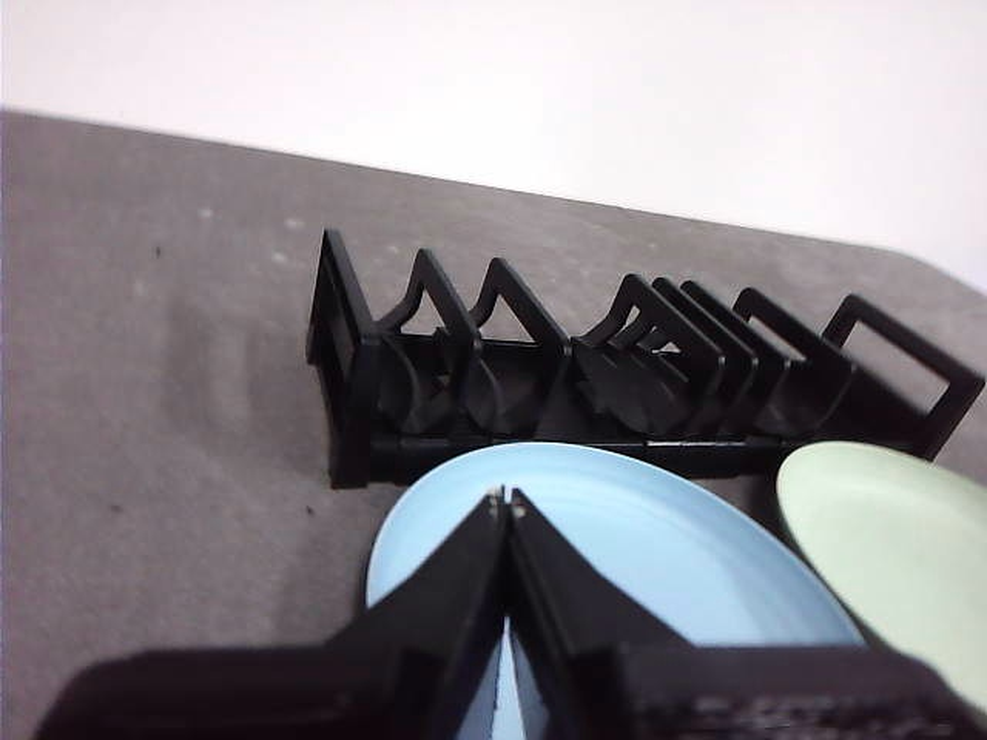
The along-axis distance from the fingertips to the blue plate at (x=646, y=541) works out to 175 mm.
The along-axis distance from the fingertips to the rack at (x=617, y=380) works out to 292 mm.
The gripper is lined up with the blue plate at (x=646, y=541) once it moves 68 mm right and 125 mm down.
For the fingers to line up with the rack at (x=617, y=380), the hand should shift 70 mm right.
